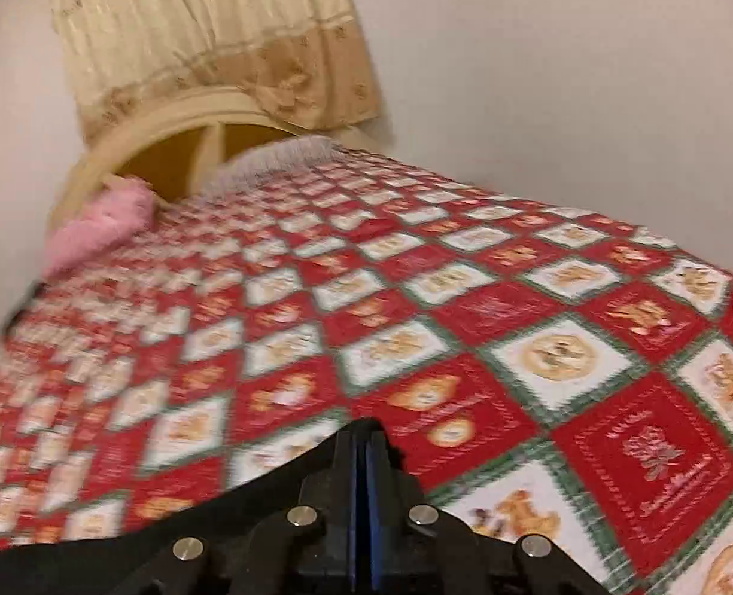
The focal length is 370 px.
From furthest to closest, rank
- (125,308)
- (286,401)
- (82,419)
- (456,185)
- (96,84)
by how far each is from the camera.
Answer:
(96,84)
(456,185)
(125,308)
(82,419)
(286,401)

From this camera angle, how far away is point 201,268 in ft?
2.32

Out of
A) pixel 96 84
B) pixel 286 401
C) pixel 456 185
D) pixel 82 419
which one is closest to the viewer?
pixel 286 401

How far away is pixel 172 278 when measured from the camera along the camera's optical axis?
0.71 meters

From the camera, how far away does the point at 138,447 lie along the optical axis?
0.27m

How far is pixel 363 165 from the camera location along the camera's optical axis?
1.23 meters

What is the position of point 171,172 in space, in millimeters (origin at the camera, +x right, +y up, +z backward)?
(-934, 639, -1549)

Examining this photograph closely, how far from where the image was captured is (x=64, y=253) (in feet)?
3.88

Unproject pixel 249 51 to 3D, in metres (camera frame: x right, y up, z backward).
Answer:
(-0.548, 1.235, -1.457)

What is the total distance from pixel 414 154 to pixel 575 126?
3.235 feet

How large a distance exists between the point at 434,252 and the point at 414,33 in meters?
1.71

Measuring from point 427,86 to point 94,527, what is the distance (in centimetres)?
209.0

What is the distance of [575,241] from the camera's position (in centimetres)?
40.9

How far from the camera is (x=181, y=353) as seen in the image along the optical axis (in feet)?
1.44

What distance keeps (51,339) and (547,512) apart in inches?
40.02

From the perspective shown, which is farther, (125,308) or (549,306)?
(125,308)

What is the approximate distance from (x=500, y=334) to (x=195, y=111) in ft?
5.79

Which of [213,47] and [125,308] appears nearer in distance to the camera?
[125,308]

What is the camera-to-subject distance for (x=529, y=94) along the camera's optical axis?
1168 millimetres

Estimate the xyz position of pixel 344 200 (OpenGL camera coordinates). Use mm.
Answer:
(-52, 235, -869)

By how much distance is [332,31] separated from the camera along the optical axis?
145.8 centimetres

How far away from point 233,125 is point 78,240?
0.88 m
